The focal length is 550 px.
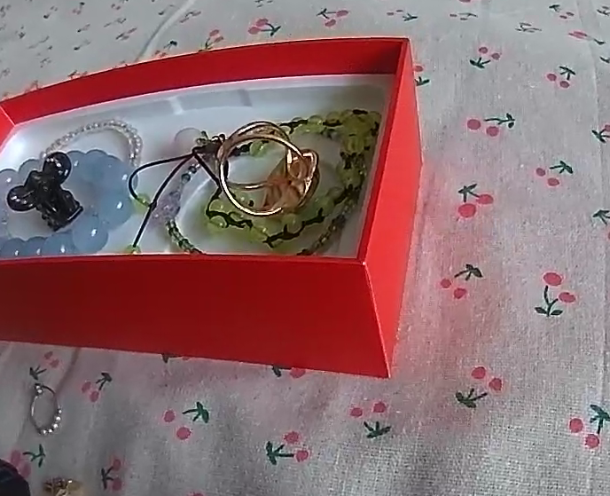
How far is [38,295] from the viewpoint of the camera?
0.157 meters

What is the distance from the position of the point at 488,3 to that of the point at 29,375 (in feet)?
0.908

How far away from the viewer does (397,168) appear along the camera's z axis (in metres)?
0.145

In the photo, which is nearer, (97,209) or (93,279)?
(93,279)

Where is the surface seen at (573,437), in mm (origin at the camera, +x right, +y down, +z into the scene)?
(72, 46, 126)

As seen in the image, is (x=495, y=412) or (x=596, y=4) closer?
(x=495, y=412)

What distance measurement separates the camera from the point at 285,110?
18.1 cm

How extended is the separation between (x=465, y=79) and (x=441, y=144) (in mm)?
38

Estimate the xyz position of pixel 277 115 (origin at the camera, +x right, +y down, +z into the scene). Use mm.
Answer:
(-9, -45, 182)

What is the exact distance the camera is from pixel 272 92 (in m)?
0.184

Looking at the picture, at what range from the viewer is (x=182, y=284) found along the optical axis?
5.31 inches

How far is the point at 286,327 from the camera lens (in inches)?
5.57

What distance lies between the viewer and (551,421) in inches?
5.10

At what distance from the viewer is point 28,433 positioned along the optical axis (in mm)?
171

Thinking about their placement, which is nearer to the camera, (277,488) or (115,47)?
(277,488)

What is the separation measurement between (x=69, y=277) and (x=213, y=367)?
53 mm

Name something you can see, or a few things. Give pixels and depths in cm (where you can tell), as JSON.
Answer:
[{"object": "silver ring", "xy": [44, 408]}, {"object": "red box", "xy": [167, 312], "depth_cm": 14.8}]

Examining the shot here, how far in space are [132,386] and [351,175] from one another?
0.315ft
